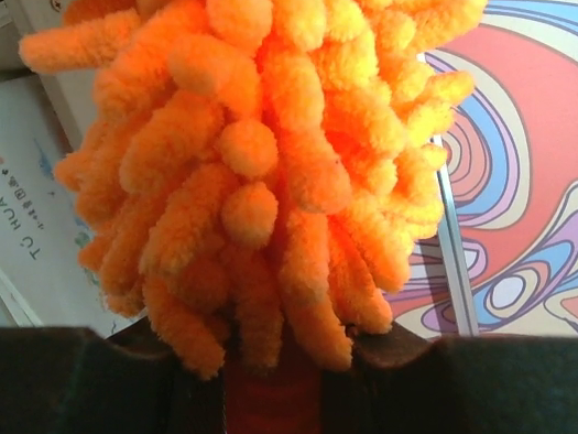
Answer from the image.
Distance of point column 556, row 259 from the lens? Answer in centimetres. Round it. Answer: around 65 centimetres
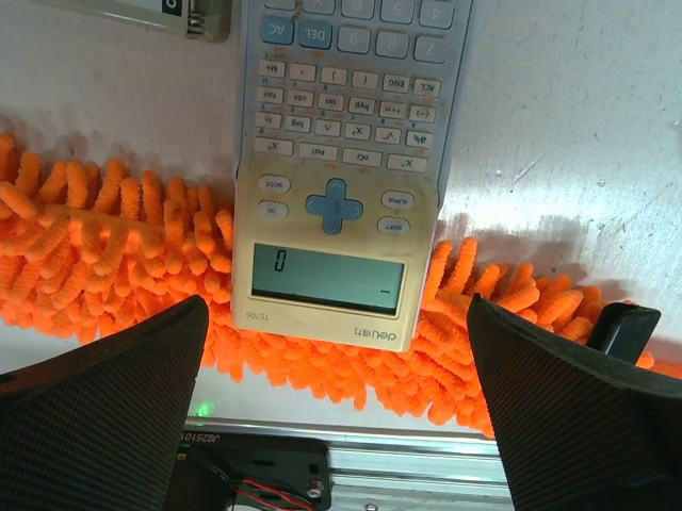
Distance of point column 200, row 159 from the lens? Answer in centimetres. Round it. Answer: around 19 centimetres
